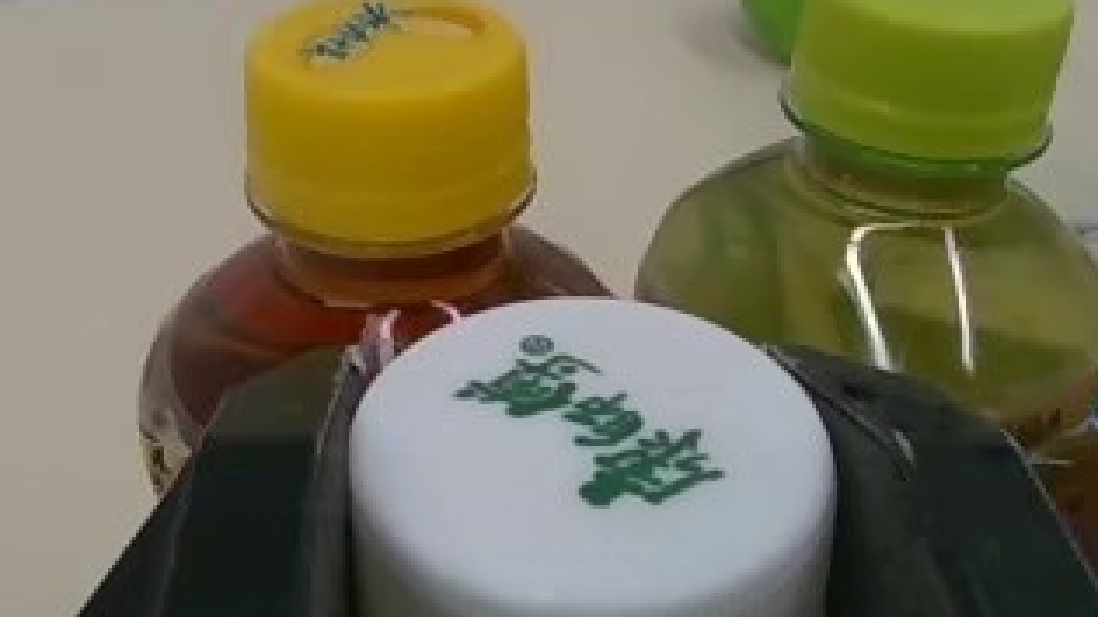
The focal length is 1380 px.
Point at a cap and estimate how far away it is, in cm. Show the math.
Location: (594, 482)
Endpoints: (357, 561), (827, 561)
Size in the image = 827 − 357 = 470 px
Actual size ≈ 2.8 cm
Depth = focal length × actual size / size in the image = 1380 × 2.8 / 470 = 8.2 cm
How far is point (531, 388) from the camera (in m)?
0.09
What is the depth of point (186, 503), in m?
0.08
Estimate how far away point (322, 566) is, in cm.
7.4
